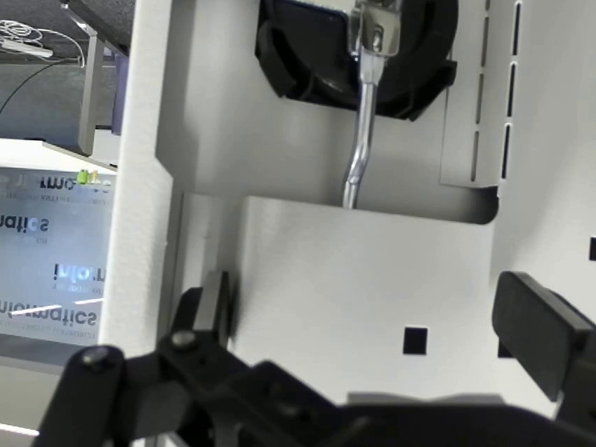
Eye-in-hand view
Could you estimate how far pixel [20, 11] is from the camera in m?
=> roughly 2.4 meters
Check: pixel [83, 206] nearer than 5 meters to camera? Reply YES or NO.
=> YES
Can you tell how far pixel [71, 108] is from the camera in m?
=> roughly 3.0 meters
